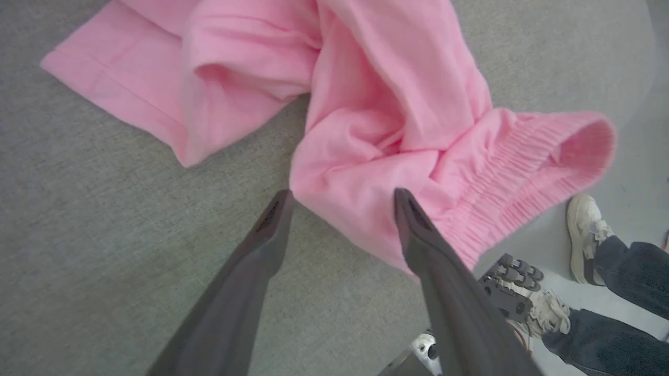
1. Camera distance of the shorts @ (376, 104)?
roughly 12.4 centimeters
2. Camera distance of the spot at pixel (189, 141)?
roughly 11.0 centimeters
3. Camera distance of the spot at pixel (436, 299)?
roughly 6.7 centimeters
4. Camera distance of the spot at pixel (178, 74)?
roughly 11.4 centimeters
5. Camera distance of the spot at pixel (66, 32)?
roughly 10.1 centimeters
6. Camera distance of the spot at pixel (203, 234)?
roughly 12.2 centimeters
